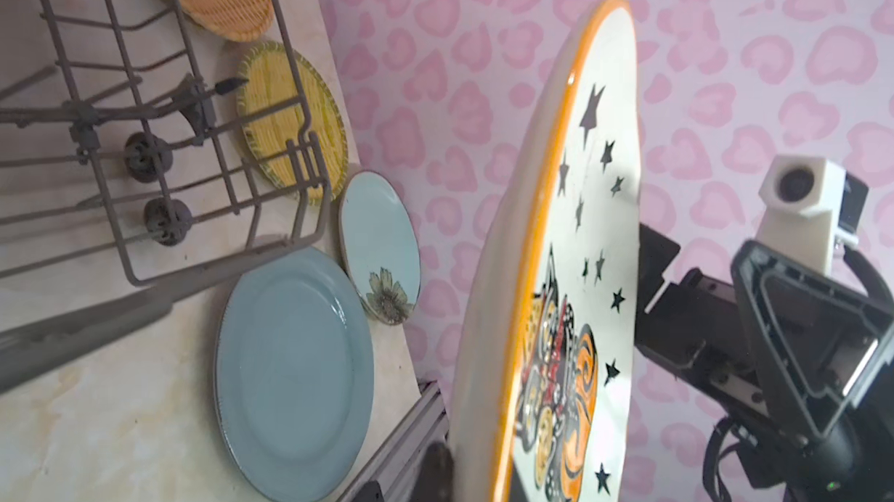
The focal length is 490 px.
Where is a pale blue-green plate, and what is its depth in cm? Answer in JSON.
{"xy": [379, 240], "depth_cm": 67.2}
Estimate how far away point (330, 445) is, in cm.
48.7
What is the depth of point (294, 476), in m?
0.43
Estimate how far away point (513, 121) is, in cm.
69.8
